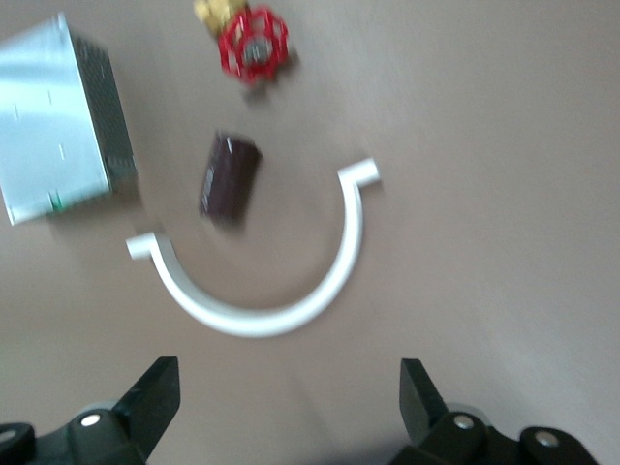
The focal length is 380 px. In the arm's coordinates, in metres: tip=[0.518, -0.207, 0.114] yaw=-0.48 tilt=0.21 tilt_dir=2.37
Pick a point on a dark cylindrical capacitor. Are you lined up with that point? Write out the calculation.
Dark cylindrical capacitor: pixel (231, 175)
Where the gripper would land: (331, 314)
Gap right in the image ≈ -0.067 m
Gap up in the image ≈ 0.104 m
Image right, in the arm's axes = (cos(yaw), sin(yaw)) = (cos(-0.48), sin(-0.48)) = (0.887, -0.462)
Image up, in the arm's axes = (-sin(yaw), cos(yaw)) = (0.462, 0.887)
Move = gap right * image right + gap up * image up = -0.067 * (0.887, -0.462) + 0.104 * (0.462, 0.887) = (-0.011, 0.123) m
Goal = tip + move = (0.518, -0.207) + (-0.011, 0.123) = (0.507, -0.084) m
Length of the move = sqrt((-0.011)^2 + 0.123^2) = 0.123 m
Lined up (within 0.02 m)? 0.123 >= 0.02, so no
